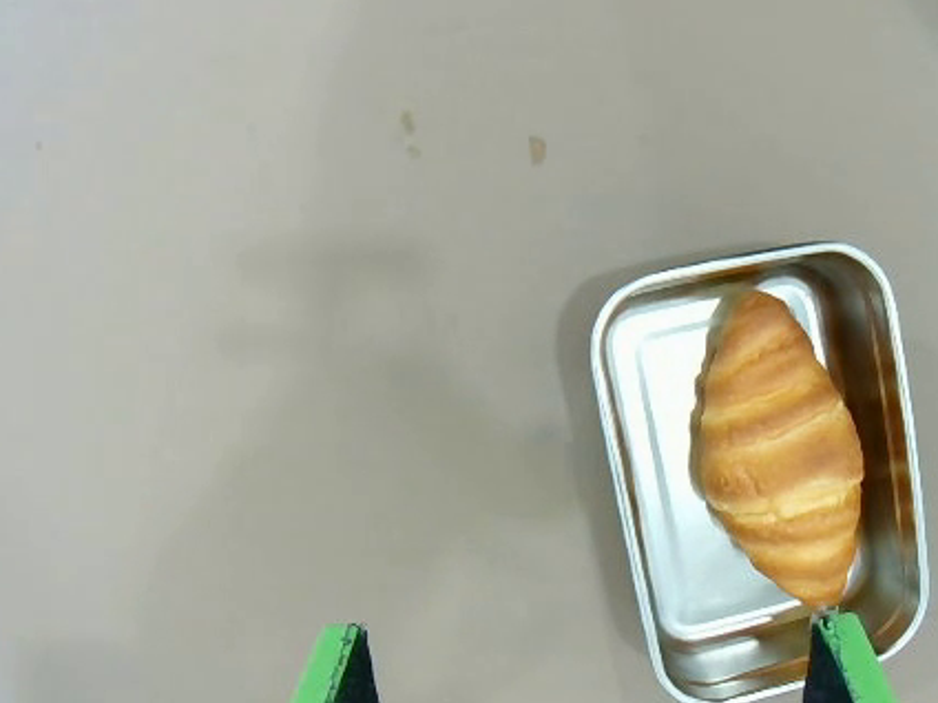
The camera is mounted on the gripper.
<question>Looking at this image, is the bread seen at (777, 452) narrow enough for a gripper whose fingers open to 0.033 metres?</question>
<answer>No</answer>
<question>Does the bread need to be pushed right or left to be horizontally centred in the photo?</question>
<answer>left</answer>
